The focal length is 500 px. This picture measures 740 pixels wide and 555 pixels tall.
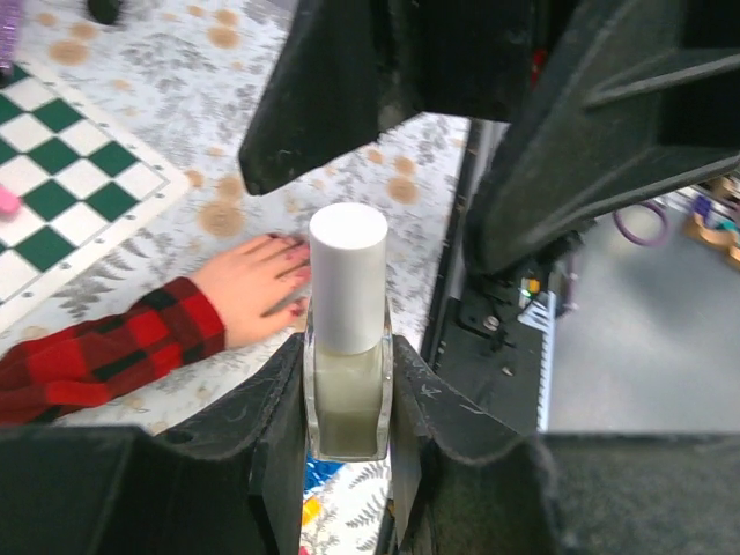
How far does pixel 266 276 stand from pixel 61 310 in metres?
0.173

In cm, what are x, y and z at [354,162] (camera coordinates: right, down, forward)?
(-1.9, -13.8, 60.2)

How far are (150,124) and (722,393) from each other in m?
0.746

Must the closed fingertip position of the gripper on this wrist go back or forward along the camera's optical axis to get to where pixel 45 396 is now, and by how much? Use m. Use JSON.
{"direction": "forward", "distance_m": 0.185}

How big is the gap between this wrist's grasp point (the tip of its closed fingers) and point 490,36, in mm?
102

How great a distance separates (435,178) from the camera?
635 mm

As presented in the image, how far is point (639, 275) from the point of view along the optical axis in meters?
0.672

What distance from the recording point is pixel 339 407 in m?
0.114

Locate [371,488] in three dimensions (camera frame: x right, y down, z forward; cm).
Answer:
(0.1, 18.2, 42.6)

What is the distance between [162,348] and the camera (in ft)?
1.225

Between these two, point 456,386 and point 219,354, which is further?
point 456,386

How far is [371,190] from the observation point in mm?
591

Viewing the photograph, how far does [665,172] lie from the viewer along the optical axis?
0.372ft

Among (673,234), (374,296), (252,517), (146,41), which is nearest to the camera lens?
(252,517)

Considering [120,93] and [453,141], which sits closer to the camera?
[120,93]

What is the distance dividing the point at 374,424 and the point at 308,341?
0.025 m

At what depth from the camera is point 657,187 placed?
0.364 feet

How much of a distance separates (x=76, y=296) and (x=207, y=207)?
0.493 feet

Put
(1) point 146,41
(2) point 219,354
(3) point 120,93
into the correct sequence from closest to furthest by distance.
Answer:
(2) point 219,354 < (3) point 120,93 < (1) point 146,41

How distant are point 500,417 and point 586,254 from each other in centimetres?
27.9

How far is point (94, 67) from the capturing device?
54.1 centimetres

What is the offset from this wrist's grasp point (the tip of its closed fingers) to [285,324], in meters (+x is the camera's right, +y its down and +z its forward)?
(-0.072, 0.023, 0.307)

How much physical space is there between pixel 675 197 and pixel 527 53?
779mm

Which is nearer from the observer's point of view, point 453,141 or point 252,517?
point 252,517

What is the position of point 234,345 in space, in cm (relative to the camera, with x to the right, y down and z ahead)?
(-11.8, 5.9, 42.7)

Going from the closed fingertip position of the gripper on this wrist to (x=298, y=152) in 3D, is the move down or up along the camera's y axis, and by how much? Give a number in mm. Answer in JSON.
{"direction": "up", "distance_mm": 55}

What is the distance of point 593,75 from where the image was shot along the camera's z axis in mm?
92
